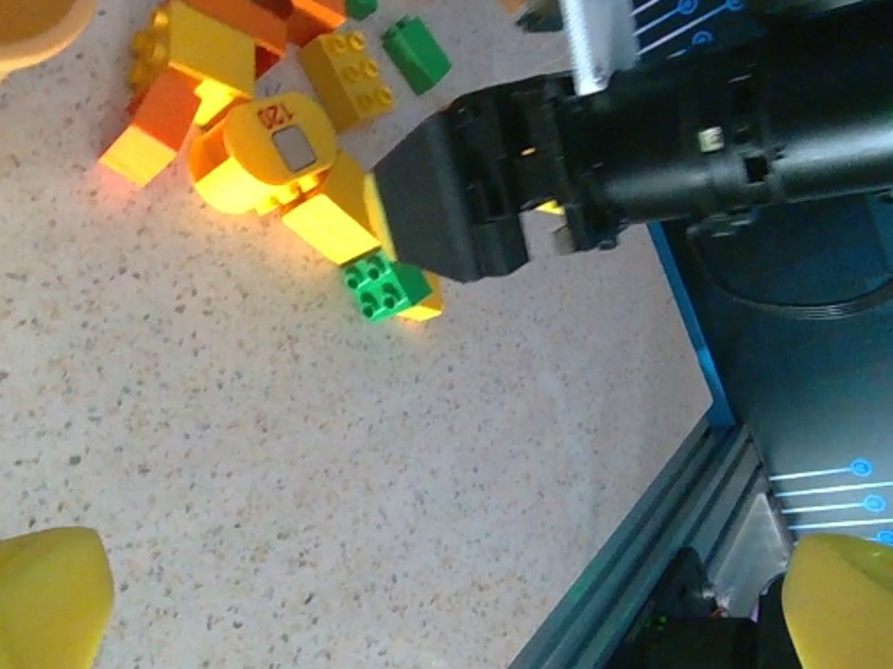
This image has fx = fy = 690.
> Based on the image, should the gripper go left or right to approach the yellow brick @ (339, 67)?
left
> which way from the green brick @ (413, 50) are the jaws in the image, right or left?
right
